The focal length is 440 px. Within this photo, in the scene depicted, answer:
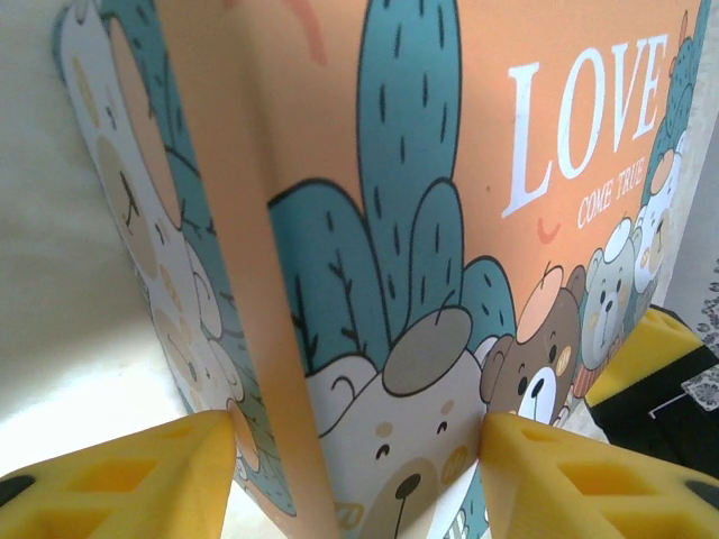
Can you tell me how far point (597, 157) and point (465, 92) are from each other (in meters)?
0.055

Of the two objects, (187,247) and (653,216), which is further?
(653,216)

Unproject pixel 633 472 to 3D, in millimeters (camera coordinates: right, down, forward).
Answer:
(43, 31, 67)

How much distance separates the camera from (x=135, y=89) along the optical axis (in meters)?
0.061

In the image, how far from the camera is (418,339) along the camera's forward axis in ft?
0.222

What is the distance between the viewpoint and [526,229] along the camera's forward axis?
0.083m

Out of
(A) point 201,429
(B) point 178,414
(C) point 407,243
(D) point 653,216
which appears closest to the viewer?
(C) point 407,243

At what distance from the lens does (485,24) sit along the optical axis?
0.198ft

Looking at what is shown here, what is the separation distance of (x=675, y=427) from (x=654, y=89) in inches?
6.48

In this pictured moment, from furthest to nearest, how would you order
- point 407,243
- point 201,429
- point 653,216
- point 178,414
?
point 653,216, point 178,414, point 201,429, point 407,243

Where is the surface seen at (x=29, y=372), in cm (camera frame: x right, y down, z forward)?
(-7.1, 2.2, 9.6)

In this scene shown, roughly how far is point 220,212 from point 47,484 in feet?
0.155

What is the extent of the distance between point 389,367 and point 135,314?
0.074 metres

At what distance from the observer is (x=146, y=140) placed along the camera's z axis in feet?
0.213

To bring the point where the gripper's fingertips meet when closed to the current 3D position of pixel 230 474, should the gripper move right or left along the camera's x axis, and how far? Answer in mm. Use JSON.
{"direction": "left", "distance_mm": 26}

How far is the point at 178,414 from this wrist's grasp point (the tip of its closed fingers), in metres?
0.058

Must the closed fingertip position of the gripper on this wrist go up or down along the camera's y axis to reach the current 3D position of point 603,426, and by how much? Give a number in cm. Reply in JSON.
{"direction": "down", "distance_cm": 4.4}

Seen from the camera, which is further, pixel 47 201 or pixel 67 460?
pixel 47 201

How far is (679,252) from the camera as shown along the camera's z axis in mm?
636

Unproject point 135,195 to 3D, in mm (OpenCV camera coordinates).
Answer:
(-38, -14, 78)

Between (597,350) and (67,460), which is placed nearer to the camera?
(67,460)

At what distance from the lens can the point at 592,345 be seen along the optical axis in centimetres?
13.4

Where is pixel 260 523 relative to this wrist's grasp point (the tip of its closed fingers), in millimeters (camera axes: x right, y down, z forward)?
(-34, 55, 62)

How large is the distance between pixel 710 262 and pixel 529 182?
2.330 feet

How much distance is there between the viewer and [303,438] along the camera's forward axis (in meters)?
0.065

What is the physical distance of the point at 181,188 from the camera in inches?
2.42

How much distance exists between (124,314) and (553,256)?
10.0 centimetres
